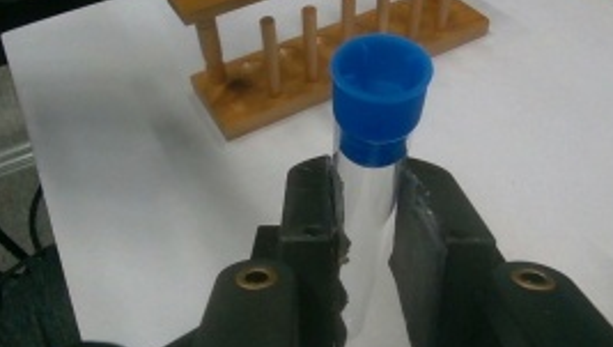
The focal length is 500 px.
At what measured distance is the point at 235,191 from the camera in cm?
31.8

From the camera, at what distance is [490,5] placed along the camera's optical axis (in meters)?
0.450

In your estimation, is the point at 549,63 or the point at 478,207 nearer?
the point at 478,207

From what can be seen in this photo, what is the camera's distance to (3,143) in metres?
1.339

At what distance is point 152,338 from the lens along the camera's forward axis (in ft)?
0.838

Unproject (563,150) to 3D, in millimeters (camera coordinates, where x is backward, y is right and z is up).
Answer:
(-326, 170, 15)

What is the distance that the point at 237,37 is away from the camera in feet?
1.435

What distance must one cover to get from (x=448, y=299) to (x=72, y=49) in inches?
17.72

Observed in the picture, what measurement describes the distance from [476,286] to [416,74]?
3.3 cm

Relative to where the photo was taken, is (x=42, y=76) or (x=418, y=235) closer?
(x=418, y=235)

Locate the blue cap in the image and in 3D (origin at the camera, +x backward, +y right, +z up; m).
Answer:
(382, 90), at (-0.072, 0.011, 0.012)

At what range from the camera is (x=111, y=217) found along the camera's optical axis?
312mm

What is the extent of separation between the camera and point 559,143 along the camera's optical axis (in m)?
0.330

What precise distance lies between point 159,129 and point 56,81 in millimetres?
118

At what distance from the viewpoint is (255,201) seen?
0.313 metres

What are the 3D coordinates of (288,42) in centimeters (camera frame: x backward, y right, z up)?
(-40.4, -1.5, 10.6)

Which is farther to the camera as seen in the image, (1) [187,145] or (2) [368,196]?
(1) [187,145]

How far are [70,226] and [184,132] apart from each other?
99mm
